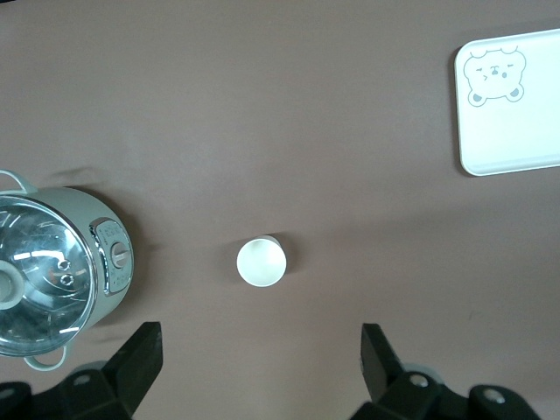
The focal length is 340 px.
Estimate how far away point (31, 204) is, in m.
0.47
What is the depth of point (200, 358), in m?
0.64
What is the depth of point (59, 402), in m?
0.10
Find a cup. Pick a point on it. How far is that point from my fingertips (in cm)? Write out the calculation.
Where the fingertips would meet: pixel (261, 342), depth ≈ 16.4 cm
Cup: pixel (262, 262), depth ≈ 54.6 cm
Ahead = object depth − fingertip depth = 54.6 − 16.4 = 38.2 cm
Right of the fingertips ≈ -2.3 cm
Down from the fingertips ≈ 1.5 cm
Distance = √(ahead² + right² + down²) = √(38.2² + (-2.3)² + 1.5²) = 38.3 cm
